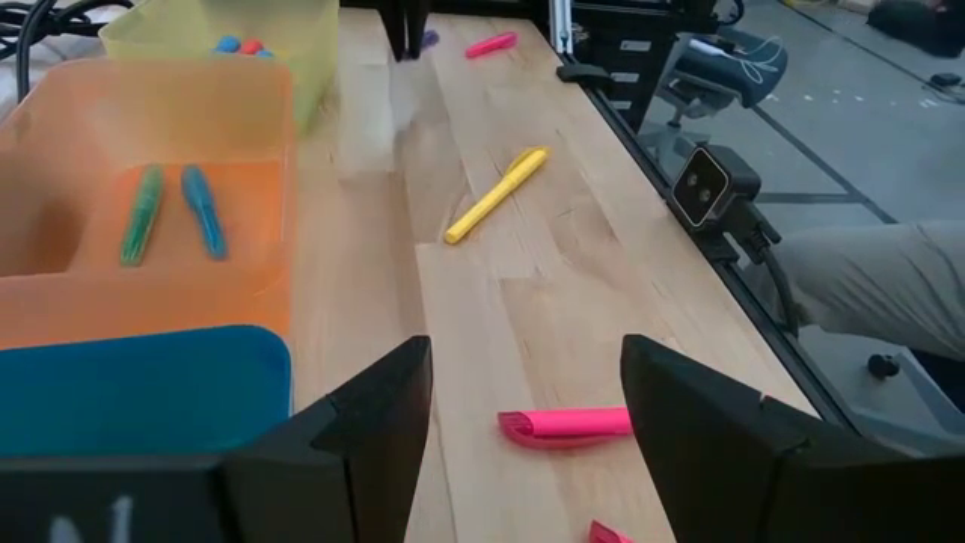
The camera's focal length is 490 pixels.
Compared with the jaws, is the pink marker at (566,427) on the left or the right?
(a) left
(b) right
(b)

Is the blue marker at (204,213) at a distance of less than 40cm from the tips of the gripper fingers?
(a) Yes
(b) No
(a)

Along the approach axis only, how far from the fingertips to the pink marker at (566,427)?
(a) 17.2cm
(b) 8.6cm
(b)

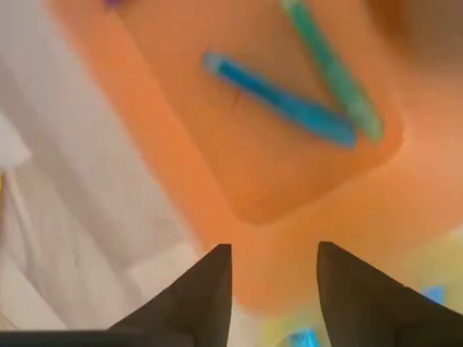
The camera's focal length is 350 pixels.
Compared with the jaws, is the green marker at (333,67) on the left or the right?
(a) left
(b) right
(b)

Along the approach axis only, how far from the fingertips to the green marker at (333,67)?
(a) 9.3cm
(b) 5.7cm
(a)

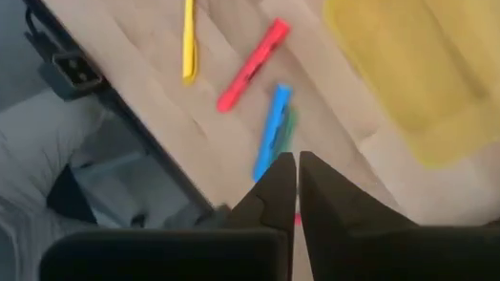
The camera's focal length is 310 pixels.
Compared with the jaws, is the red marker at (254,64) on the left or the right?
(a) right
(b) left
(b)

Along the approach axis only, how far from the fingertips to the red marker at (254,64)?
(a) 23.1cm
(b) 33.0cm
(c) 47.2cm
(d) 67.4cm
(a)

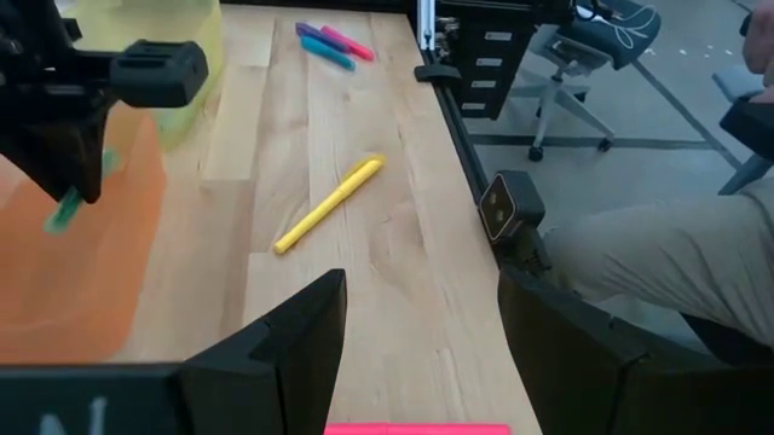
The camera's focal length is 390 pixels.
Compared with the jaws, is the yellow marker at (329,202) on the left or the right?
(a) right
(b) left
(b)

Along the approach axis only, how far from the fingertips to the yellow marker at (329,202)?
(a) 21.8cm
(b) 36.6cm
(a)

